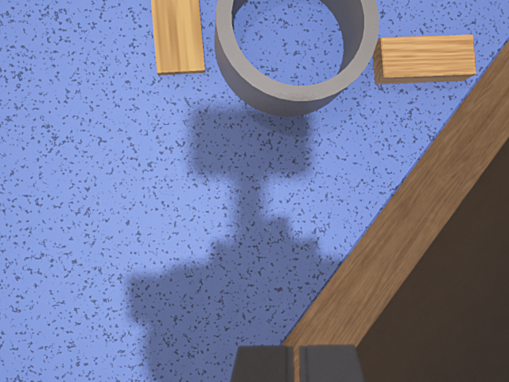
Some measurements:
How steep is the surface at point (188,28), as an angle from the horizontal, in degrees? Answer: About 0 degrees
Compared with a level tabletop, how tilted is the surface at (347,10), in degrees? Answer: About 90 degrees
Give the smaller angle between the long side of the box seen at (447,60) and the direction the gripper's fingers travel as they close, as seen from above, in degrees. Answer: About 3 degrees
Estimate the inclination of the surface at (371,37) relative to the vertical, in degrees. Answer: About 90 degrees
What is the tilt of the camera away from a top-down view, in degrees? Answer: About 6 degrees
